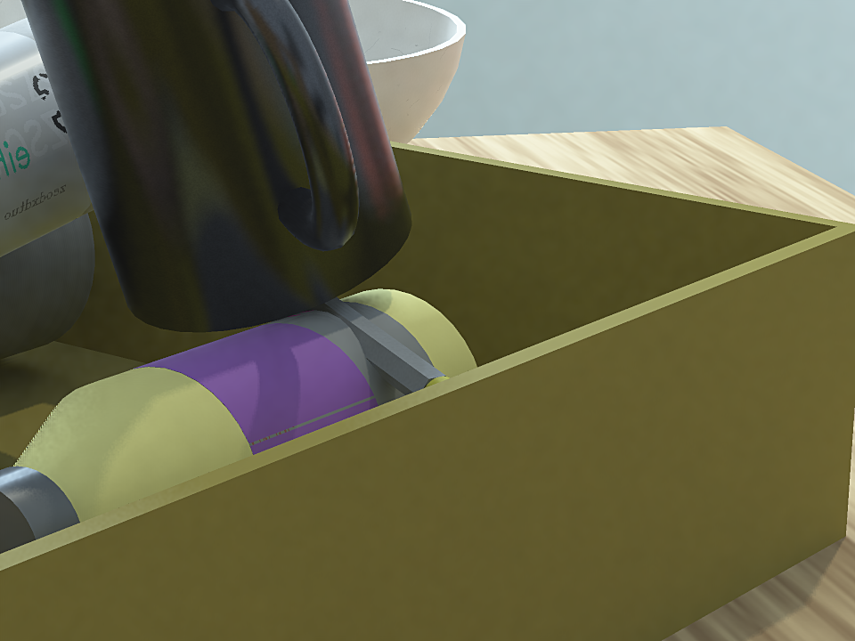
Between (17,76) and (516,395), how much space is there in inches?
7.54

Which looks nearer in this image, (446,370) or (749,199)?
(446,370)

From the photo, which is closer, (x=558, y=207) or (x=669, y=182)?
(x=558, y=207)

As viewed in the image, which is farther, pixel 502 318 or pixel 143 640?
pixel 502 318

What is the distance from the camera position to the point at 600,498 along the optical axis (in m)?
0.61

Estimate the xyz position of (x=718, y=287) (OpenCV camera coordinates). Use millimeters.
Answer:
(61, -7, 637)

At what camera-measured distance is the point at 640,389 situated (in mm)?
617

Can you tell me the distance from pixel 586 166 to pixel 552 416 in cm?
49.7

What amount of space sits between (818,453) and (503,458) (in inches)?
5.35

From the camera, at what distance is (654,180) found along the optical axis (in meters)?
1.06

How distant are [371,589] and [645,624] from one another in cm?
10.6

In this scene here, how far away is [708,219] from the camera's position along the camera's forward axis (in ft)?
2.33

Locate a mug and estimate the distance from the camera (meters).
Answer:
(225,152), 0.658 meters

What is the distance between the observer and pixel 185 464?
61.7 centimetres

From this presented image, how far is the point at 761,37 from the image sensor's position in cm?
395.7

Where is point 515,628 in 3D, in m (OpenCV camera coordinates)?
(0.017, 0.060, 0.593)

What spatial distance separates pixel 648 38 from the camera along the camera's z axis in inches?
161.28

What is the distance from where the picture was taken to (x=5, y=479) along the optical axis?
1.968 ft
